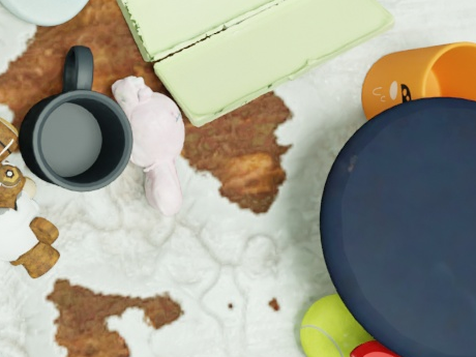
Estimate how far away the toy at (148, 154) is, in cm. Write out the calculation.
Opposite edges: (135, 76), (174, 215)
Actual size ~ 10.9 cm
Size in pixels = sqrt((174 - 135)**2 + (215 - 76)**2) = 144 px
Focal length ~ 950 px
Depth = focal length * actual size / size in pixels = 950 * 10.9 / 144 = 71.9 cm
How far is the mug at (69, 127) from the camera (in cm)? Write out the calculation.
Opposite edges: (75, 46), (75, 191)
Actual size ~ 10.6 cm
Size in pixels = 191 - 46 = 145 px
Depth = focal length * actual size / size in pixels = 950 * 10.6 / 145 = 69.4 cm
